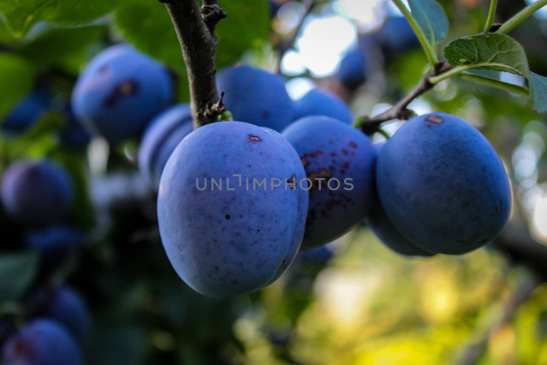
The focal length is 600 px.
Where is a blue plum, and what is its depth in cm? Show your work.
Pixel: (231, 211)
Edge pixels: (221, 295), (241, 123)
Size in the image = sqrt((241 - 221)^2 + (295 - 123)^2) = 173 px
Physical size ≈ 4.3 cm
Distance = focal length * physical size / size in the image = 600 * 4.3 / 173 = 14.9 cm
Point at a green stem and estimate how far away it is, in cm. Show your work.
Pixel: (496, 83)
Edge pixels: (460, 74), (529, 93)
Size in the image = sqrt((529 - 460)^2 + (93 - 74)^2) = 72 px
Physical size ≈ 2.0 cm
Distance = focal length * physical size / size in the image = 600 * 2.0 / 72 = 16.7 cm
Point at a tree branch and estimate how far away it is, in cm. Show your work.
Pixel: (403, 102)
Edge pixels: (363, 132), (451, 66)
Size in the image = sqrt((451 - 363)^2 + (132 - 66)^2) = 110 px
Physical size ≈ 3.4 cm
Distance = focal length * physical size / size in the image = 600 * 3.4 / 110 = 18.5 cm
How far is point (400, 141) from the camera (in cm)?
17.3
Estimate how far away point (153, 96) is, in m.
0.27
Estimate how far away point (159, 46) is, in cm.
20.7
